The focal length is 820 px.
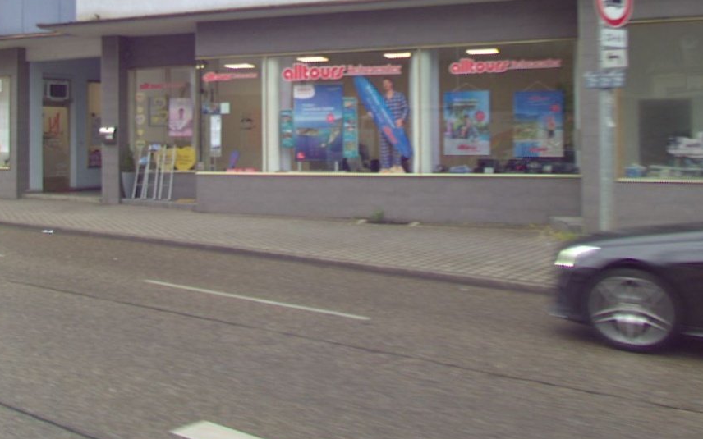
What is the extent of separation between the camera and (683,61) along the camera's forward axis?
14551mm

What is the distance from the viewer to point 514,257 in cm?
1134

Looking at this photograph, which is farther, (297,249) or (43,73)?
(43,73)

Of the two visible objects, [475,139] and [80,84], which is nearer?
[475,139]

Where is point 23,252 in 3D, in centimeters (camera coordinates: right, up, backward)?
(-470, -48, -1140)

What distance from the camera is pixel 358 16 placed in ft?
50.8

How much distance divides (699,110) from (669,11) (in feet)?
13.4

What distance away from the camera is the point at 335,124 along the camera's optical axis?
631 inches

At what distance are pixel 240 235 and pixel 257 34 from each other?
4541 mm

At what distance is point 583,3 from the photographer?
1378 centimetres

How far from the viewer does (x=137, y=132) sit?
1900 centimetres

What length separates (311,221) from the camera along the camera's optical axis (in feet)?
49.9

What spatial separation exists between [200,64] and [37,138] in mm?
5658

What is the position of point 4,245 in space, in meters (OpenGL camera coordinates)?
(-5.35, -0.42, -12.19)

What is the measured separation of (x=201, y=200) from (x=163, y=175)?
81.5 inches

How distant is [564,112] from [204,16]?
23.0 feet

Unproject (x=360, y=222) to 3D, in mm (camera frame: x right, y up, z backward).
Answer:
(140, -50, -15193)

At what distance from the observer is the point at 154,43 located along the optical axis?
59.6ft

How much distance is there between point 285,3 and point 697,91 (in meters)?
7.44

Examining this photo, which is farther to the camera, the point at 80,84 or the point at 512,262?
the point at 80,84

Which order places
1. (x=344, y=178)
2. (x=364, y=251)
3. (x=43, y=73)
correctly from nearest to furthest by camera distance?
1. (x=364, y=251)
2. (x=344, y=178)
3. (x=43, y=73)

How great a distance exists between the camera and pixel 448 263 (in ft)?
35.5

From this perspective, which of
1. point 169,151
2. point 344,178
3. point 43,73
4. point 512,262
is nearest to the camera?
point 512,262
